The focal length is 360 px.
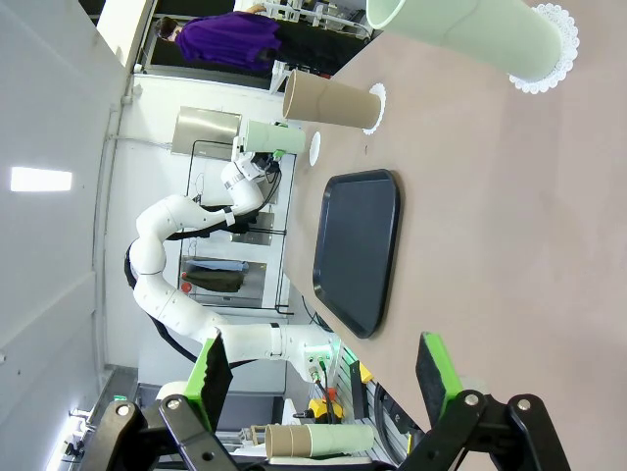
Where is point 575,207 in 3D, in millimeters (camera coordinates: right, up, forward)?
(197, 29, 222)

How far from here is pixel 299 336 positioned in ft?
3.378

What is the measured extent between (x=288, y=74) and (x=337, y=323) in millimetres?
2818

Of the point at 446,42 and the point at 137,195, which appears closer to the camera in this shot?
the point at 446,42

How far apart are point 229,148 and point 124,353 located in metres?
2.899

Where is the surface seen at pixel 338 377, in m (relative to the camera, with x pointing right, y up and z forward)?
(0.060, -0.390, 1.006)

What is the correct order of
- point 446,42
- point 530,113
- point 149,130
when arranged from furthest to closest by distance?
point 149,130
point 530,113
point 446,42

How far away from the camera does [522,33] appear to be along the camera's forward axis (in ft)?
0.677

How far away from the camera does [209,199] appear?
161.40 inches

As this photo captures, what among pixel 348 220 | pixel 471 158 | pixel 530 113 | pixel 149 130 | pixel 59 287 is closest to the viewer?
pixel 530 113

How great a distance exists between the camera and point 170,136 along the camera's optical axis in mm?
3893

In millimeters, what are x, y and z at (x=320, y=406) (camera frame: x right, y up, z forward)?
(7, -459, 945)

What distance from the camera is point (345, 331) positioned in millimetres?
630

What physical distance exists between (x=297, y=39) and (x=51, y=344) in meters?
3.208

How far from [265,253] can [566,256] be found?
4205mm

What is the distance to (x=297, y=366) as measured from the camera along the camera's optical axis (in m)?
1.046

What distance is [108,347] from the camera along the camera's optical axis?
12.672 ft

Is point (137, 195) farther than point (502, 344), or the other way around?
point (137, 195)

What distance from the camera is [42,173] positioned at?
2.145 m

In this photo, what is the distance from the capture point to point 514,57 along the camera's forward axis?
0.227m

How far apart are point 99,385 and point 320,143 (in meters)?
4.323

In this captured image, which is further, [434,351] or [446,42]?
[446,42]

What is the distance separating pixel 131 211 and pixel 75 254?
3.242 feet
